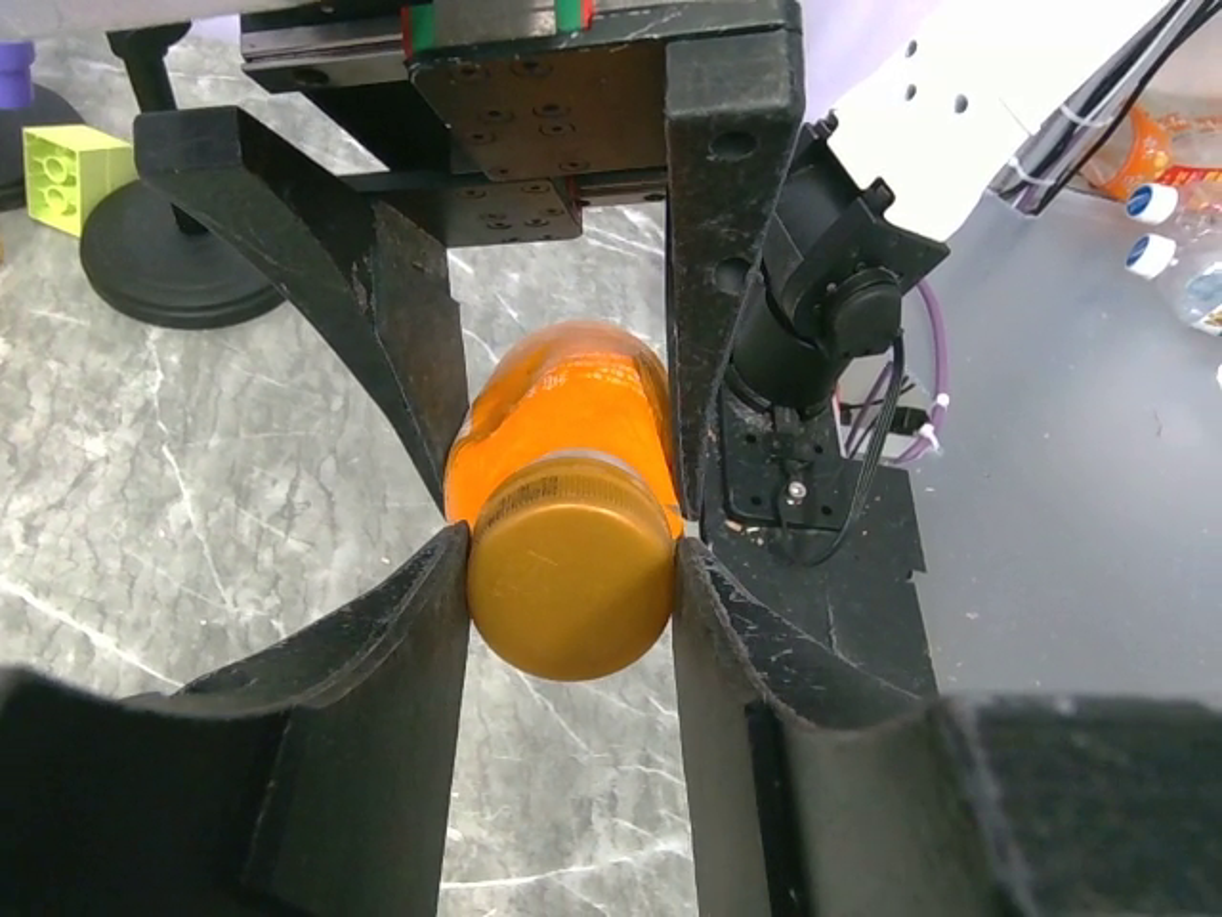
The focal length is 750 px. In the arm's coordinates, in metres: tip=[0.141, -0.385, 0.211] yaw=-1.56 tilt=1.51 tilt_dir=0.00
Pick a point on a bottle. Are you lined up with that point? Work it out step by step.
Bottle: pixel (558, 469)
Where the gripper would land, going straight down: (578, 552)
Gap right in the image ≈ -0.007 m
Gap up in the image ≈ 0.007 m
Image right, in the arm's axes = (cos(yaw), sin(yaw)) = (cos(-1.56), sin(-1.56)) = (0.011, -1.000)
Image up, in the arm's axes = (-sin(yaw), cos(yaw)) = (1.000, 0.011)
Move = gap right * image right + gap up * image up = -0.007 * (0.011, -1.000) + 0.007 * (1.000, 0.011) = (0.007, 0.007) m
Goal = tip + move = (0.141, -0.385) + (0.007, 0.007) = (0.148, -0.378) m
Length of the move = sqrt(0.007^2 + 0.007^2) = 0.010 m
Lined up (within 0.02 m)? 0.010 < 0.02, so yes
